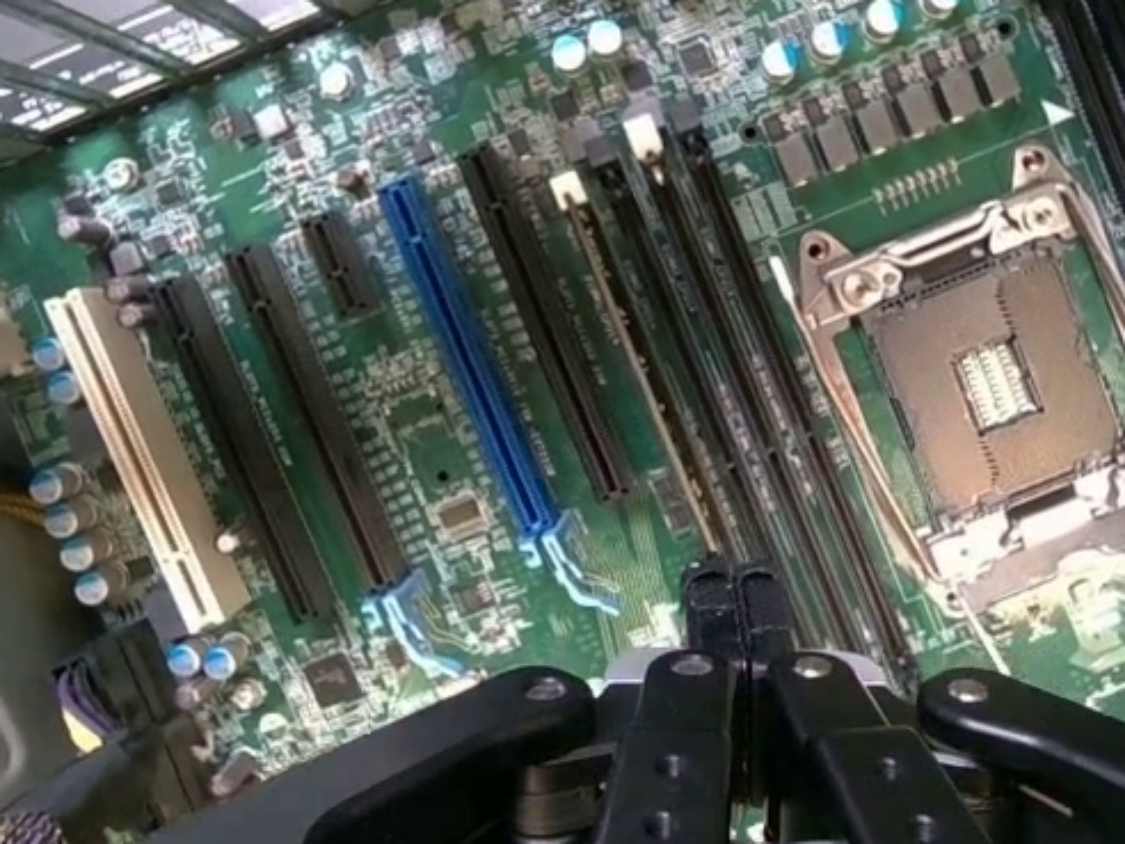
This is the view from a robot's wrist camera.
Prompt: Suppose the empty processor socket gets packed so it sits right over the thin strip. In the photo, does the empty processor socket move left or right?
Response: Left

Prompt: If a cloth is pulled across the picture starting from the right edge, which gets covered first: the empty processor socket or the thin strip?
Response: The empty processor socket

